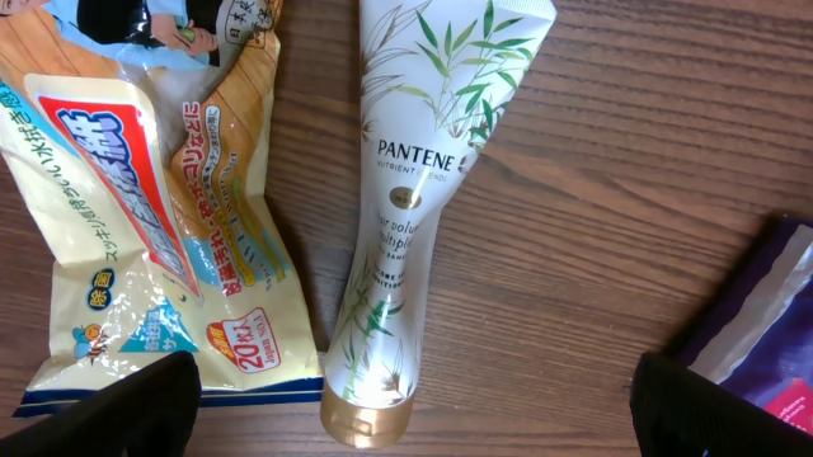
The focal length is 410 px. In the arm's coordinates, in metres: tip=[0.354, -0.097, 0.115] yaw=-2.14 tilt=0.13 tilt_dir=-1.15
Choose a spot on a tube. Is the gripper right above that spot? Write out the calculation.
Tube: at (450, 50)
Going straight down, the gripper lands at: (393, 256)
Gap right in the image ≈ 0.022 m
Gap up in the image ≈ 0.076 m
Image right, in the arm's axes = (cos(yaw), sin(yaw)) = (cos(-2.14), sin(-2.14)) = (-0.539, -0.842)
Image up, in the arm's axes = (-sin(yaw), cos(yaw)) = (0.842, -0.539)
Move = gap right × image right + gap up × image up = 0.022 × (-0.539, -0.842) + 0.076 × (0.842, -0.539) = (0.052, -0.059) m
Goal = tip + move = (0.354, -0.097) + (0.052, -0.059) = (0.406, -0.156) m
Distance to move = √(0.052² + (-0.059)²) = 0.079 m
Lined up (within 0.02 m)? 0.079 ≥ 0.02, so no
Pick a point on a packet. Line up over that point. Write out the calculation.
Packet: at (136, 88)
Going straight down, the gripper lands at: (393, 256)
Gap right in the image ≈ -0.084 m
Gap up in the image ≈ 0.061 m
Image right, in the arm's axes = (cos(yaw), sin(yaw)) = (cos(-2.14), sin(-2.14)) = (-0.539, -0.842)
Image up, in the arm's axes = (-sin(yaw), cos(yaw)) = (0.842, -0.539)
Move = gap right × image right + gap up × image up = -0.084 × (-0.539, -0.842) + 0.061 × (0.842, -0.539) = (0.097, 0.038) m
Goal = tip + move = (0.354, -0.097) + (0.097, 0.038) = (0.451, -0.059) m
Distance to move = √(0.097² + 0.038²) = 0.104 m
Lined up before moving (within 0.02 m)? 0.104 ≥ 0.02, so no
